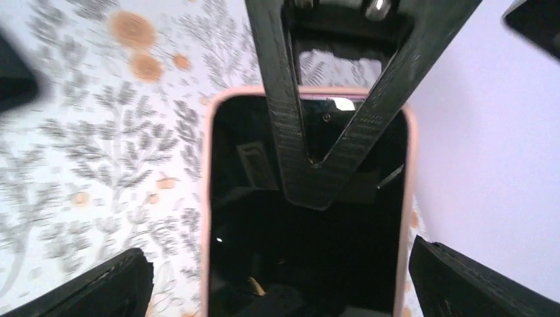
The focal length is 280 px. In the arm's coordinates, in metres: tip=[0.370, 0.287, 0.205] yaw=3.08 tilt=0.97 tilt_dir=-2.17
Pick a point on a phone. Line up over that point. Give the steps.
Phone: at (329, 253)
Going straight down, the gripper lands at: (266, 261)
Offset right in the image ≈ 0.016 m
Offset up in the image ≈ 0.002 m
Image right, in the arm's axes = (cos(yaw), sin(yaw)) = (cos(3.08), sin(3.08)) = (-0.998, 0.062)
Image up, in the arm's axes = (-sin(yaw), cos(yaw)) = (-0.062, -0.998)
Move = offset right * image right + offset up * image up = 0.016 * (-0.998, 0.062) + 0.002 * (-0.062, -0.998) = (-0.016, -0.001) m
New position = tip + move = (0.370, 0.287) + (-0.016, -0.001) = (0.354, 0.286) m
Distance to move = sqrt((-0.016)^2 + (-0.001)^2) = 0.016 m
Lined up already (within 0.02 m)? 0.016 < 0.02, so yes
